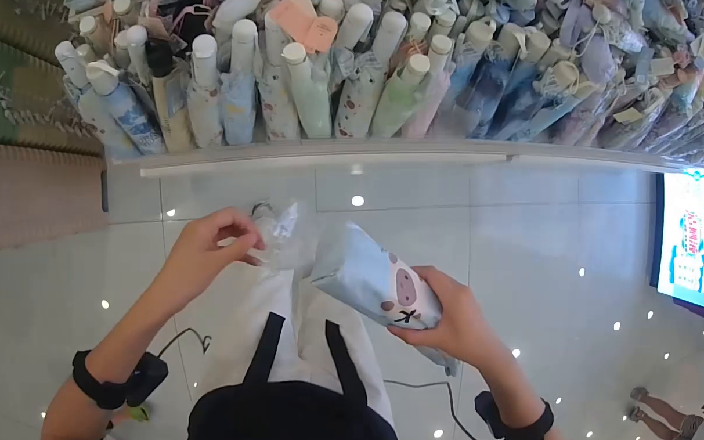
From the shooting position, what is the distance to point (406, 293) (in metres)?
0.309

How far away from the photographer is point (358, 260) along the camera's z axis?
0.955 ft

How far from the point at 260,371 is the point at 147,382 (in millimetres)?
180

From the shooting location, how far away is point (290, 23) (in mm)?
406

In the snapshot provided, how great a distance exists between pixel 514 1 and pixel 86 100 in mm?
713

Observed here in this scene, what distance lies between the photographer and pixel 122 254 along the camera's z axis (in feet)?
4.327

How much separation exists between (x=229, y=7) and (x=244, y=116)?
0.707 feet

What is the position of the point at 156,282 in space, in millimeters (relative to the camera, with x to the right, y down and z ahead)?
(-174, 55, 283)

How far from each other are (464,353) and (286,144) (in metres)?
0.505

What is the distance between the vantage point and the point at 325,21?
415 mm

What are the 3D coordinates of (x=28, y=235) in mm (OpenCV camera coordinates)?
(-991, 38, 761)

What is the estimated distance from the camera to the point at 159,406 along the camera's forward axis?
127.4 centimetres

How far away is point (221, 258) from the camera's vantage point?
308mm

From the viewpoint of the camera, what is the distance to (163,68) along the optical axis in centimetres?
43.8

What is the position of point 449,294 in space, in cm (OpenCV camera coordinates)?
(9.5, 7.1, 33.3)

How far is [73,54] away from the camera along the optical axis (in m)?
0.373

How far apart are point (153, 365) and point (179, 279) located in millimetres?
113
